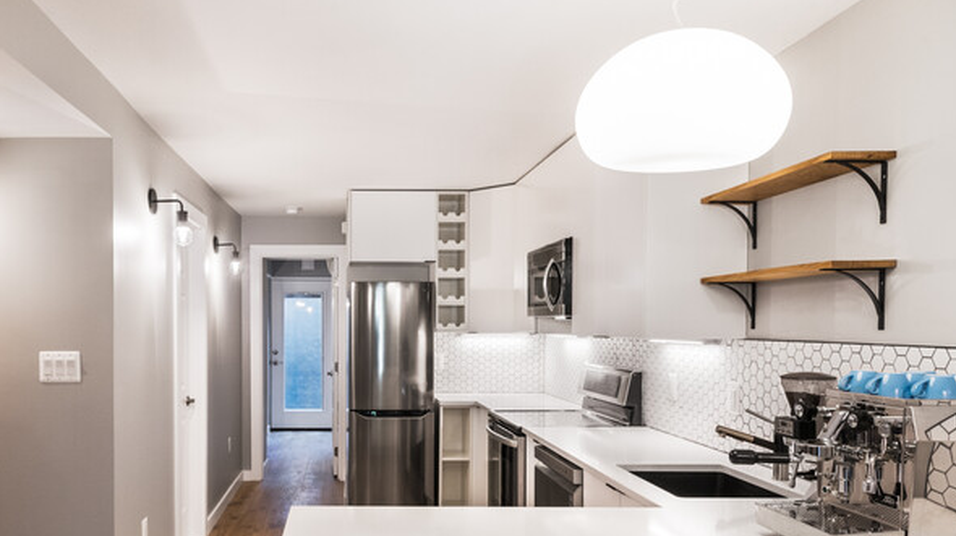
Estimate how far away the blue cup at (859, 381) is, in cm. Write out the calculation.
Edges: (839, 380), (877, 382)
True size ≈ 8.0 cm
Size in the image = √((877 − 839)² + (382 − 380)²) = 38 px
Focal length ≈ 700 px
Depth = focal length × true size ÷ size in the image = 700 × 8.0 ÷ 38 = 147.4 cm
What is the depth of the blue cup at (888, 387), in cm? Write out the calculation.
Edges: (866, 385), (910, 385)
True size ≈ 8.8 cm
Size in the image = 910 − 866 = 44 px
Depth = focal length × true size ÷ size in the image = 700 × 8.8 ÷ 44 = 140.0 cm
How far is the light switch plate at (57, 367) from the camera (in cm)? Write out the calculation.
Edges: (38, 367), (81, 367)
True size ≈ 16.6 cm
Size in the image = 81 − 38 = 43 px
Depth = focal length × true size ÷ size in the image = 700 × 16.6 ÷ 43 = 270.2 cm
